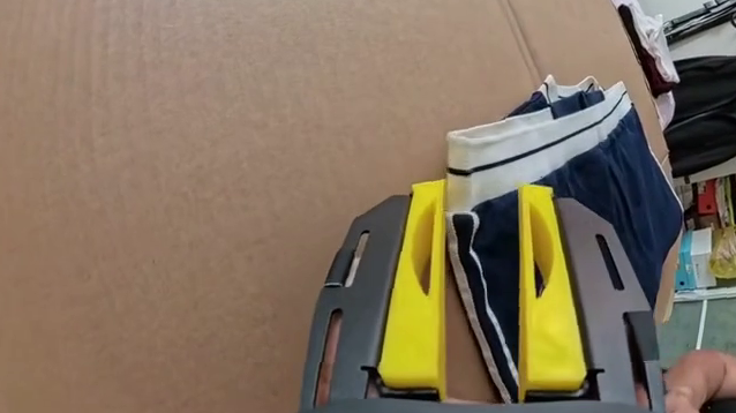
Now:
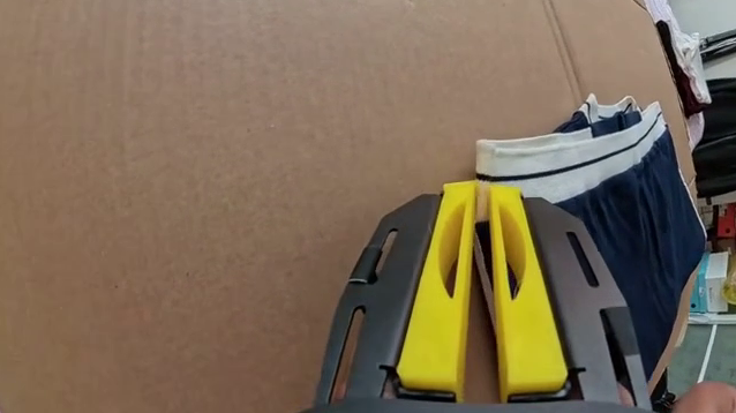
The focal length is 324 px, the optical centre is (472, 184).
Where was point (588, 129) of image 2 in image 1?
[548, 110]
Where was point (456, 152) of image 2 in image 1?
[410, 132]
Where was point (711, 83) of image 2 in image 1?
[678, 63]
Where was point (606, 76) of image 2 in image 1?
[565, 59]
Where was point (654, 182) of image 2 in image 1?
[622, 158]
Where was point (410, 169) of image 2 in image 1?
[364, 151]
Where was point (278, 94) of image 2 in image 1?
[233, 87]
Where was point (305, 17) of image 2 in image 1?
[256, 15]
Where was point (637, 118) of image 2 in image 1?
[600, 97]
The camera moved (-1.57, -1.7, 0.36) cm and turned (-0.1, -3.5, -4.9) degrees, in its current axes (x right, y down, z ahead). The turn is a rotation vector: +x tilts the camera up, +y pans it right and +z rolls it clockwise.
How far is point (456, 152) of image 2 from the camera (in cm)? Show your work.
Match in image 1: (410, 132)
Lens distortion: small
Without the rotation = (410, 132) rotated by (0.1, 3.5, 4.9) degrees = (435, 128)
Parallax in y = 128 - 152 = -24 px
Pixels from centre = 128 - 184 = -56 px
Depth = (focal length × move down - pixels from centre × move ahead) / parallax = (324 × (-1.7) - (-56) × 0.36) / (-24) = (-550.8 - (-20.16)) / (-24) = -530.64 / (-24) = 22.1 cm
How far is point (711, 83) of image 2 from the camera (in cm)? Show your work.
Match in image 1: (678, 63)
Lens distortion: too large to triangulate
Estimated depth ≈ 178.1 cm
